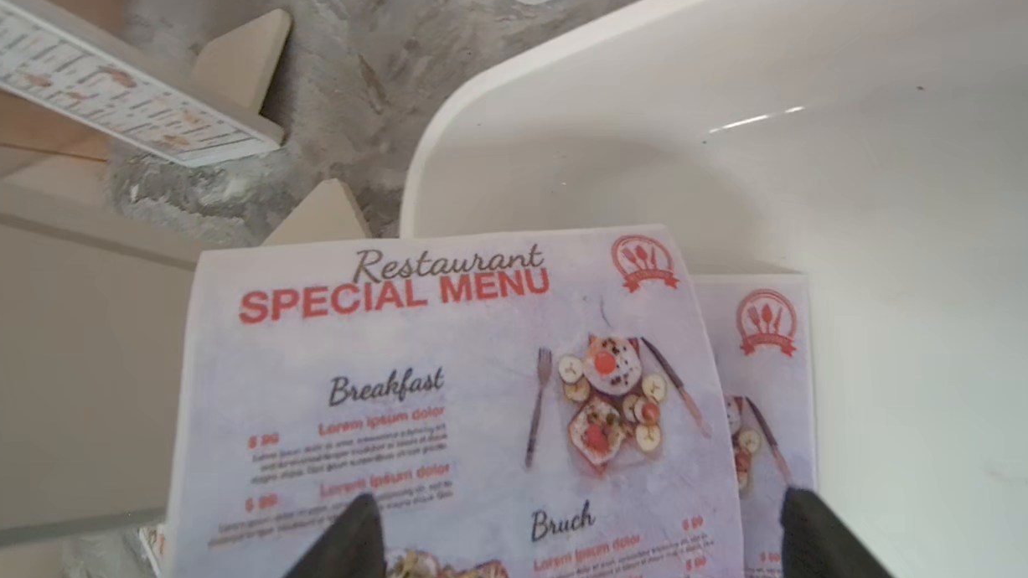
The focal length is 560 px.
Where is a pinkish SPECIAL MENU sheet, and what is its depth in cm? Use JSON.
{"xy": [488, 382], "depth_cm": 15.1}
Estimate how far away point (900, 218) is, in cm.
18.7
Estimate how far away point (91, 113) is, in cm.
43.3
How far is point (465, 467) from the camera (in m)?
0.143
